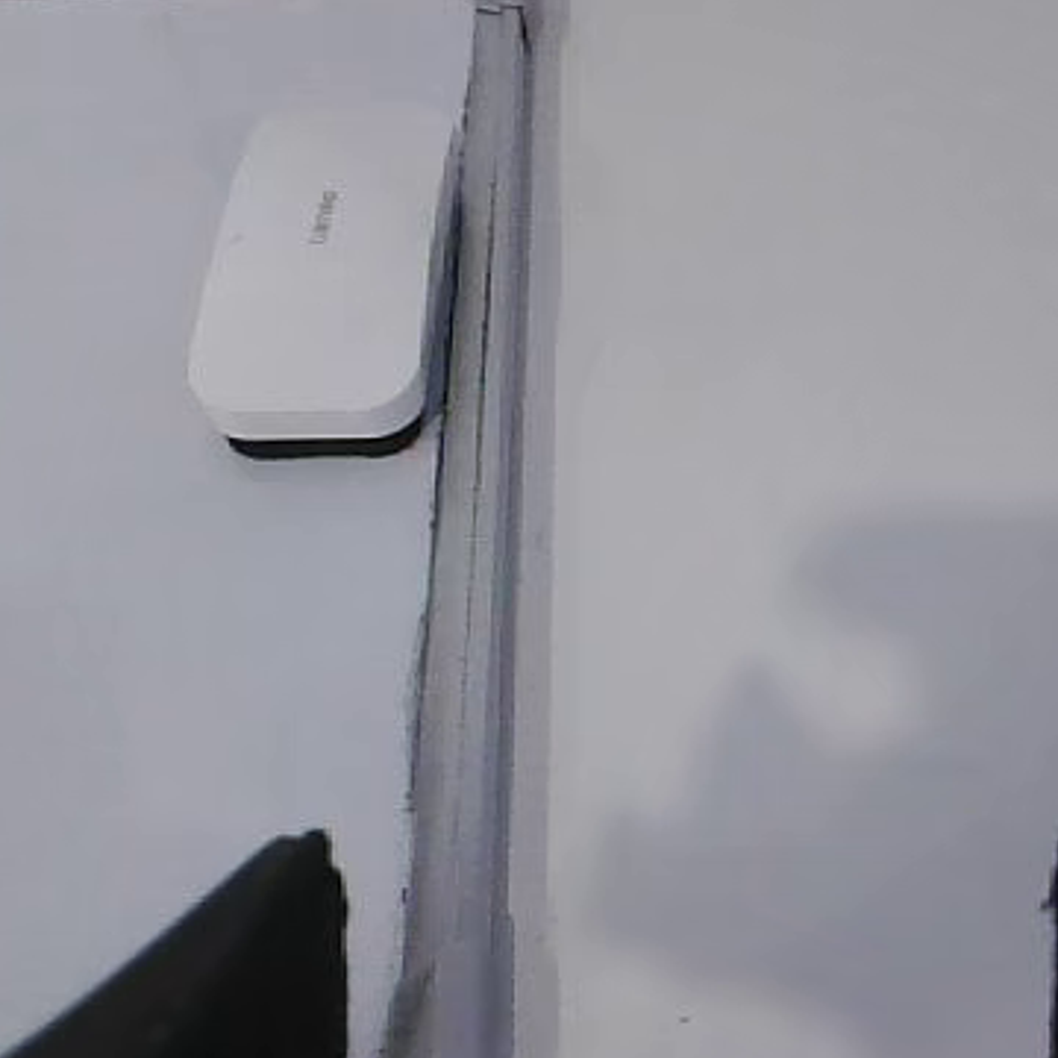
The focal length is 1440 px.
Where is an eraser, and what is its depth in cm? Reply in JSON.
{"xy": [327, 274], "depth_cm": 39.9}
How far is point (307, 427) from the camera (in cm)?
38.3
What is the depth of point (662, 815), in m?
0.342
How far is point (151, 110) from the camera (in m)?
0.500
